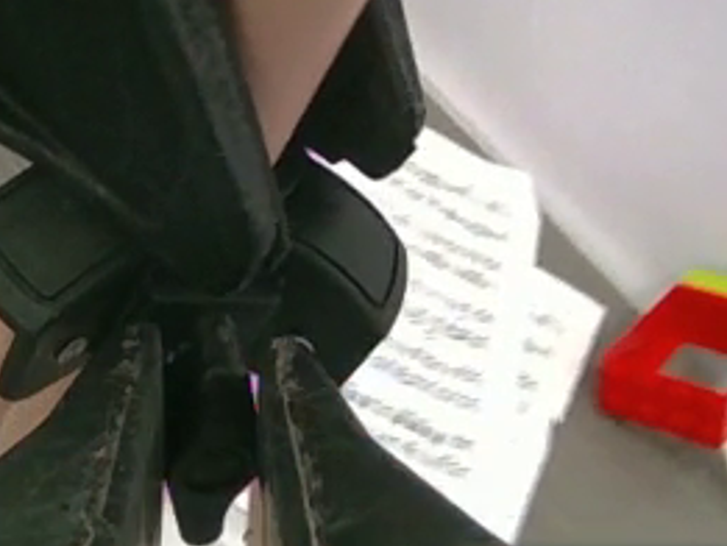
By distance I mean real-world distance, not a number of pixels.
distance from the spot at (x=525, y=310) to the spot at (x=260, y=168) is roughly 527mm
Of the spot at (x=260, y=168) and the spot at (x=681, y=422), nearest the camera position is the spot at (x=260, y=168).
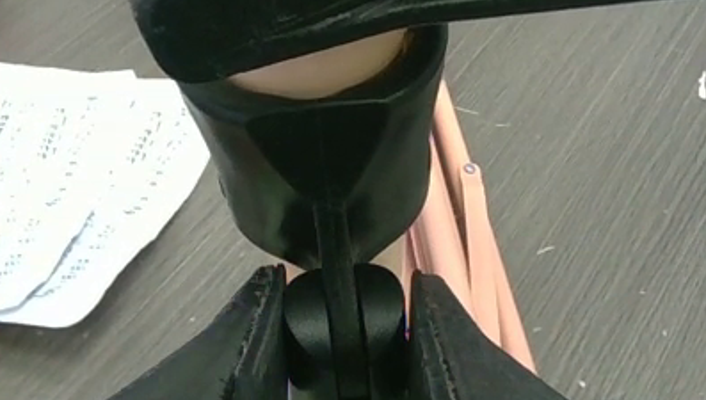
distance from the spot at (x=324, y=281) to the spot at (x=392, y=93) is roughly 33mm
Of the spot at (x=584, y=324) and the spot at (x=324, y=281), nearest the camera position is the spot at (x=324, y=281).
